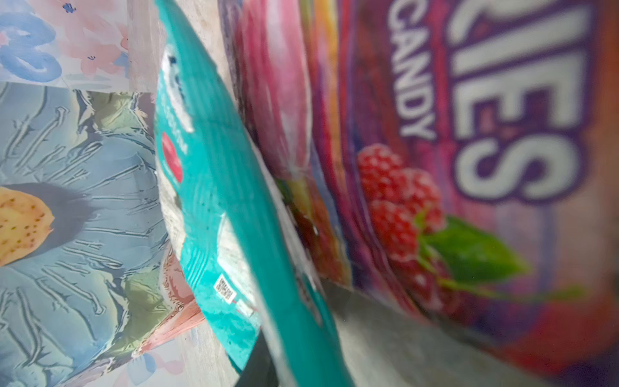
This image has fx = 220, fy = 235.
**Question:** Tell me whether pixel (116,344) is closer to the camera than pixel (174,66).
**Answer:** no

**Question:** Pixel (356,223) vs pixel (75,325), which is nearer the lens?
**Answer:** pixel (356,223)

**Question:** Work out how far pixel (116,344) is from pixel (147,73). Use inches. Digits only.
**Answer:** 10.6

**Question:** By how much does the camera's distance to pixel (147,73) exceed its distance to pixel (52,163)? Use inches. Digits only.
**Answer:** 5.8

**Question:** So how far away from us is pixel (375,49) in this picture? Use inches. Digits only.
**Answer:** 1.4

**Question:** Please give distance of pixel (375,49) from pixel (174,66). Use inches. Digits only.
**Answer:** 2.1

